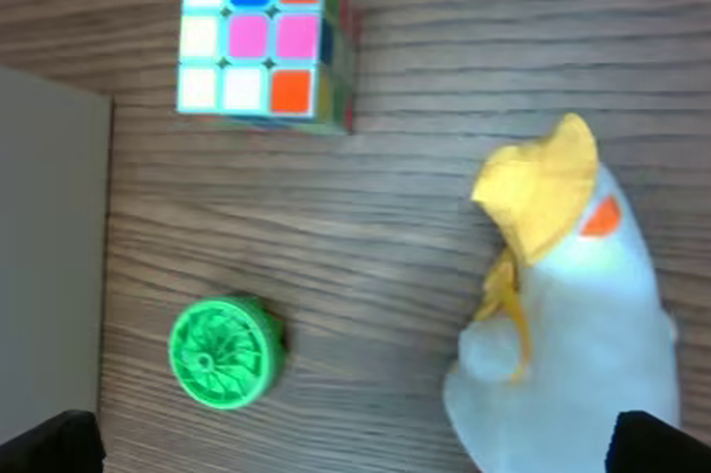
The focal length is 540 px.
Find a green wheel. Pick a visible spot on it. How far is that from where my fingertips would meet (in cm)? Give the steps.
Where the fingertips would meet: at (346, 443), depth: about 9.5 cm
Green wheel: at (225, 353), depth: about 24.1 cm
Ahead = object depth - fingertip depth = 24.1 - 9.5 = 14.6 cm
Right of the fingertips: about -5.4 cm
Down from the fingertips: about 1.3 cm
Distance = sqrt(ahead^2 + right^2 + down^2) = sqrt(14.6^2 + (-5.4)^2 + 1.3^2) = 15.6 cm
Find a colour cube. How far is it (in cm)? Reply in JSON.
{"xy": [270, 30], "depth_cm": 19.4}
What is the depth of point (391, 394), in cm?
24.8
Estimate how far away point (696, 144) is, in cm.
21.0
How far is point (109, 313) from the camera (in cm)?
28.5
